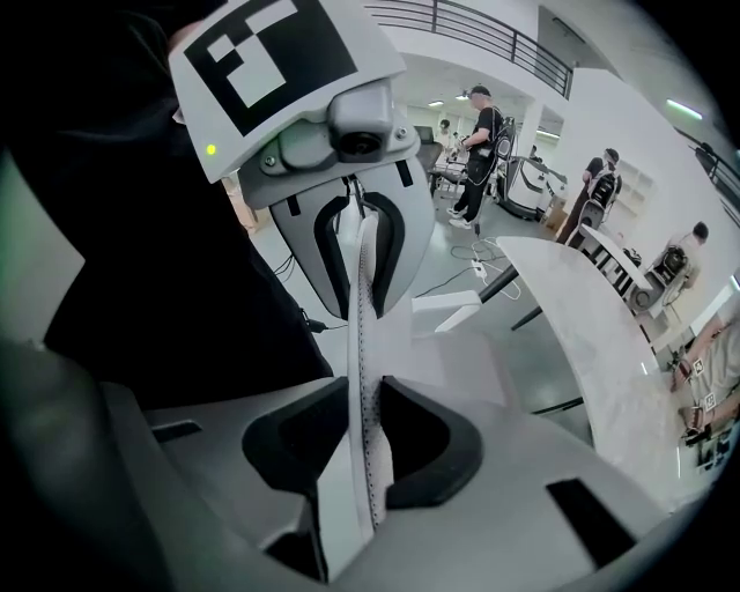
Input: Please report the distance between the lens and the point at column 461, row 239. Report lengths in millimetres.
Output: Approximately 1875 millimetres.
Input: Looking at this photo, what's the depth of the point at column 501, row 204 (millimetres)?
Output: Approximately 2810 millimetres.
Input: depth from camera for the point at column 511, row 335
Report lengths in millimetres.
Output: Approximately 1107 millimetres.
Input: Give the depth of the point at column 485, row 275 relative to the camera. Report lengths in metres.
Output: Approximately 1.477 metres.
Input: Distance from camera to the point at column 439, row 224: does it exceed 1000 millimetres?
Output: Yep.
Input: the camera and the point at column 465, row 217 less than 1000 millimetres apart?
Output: Nope.
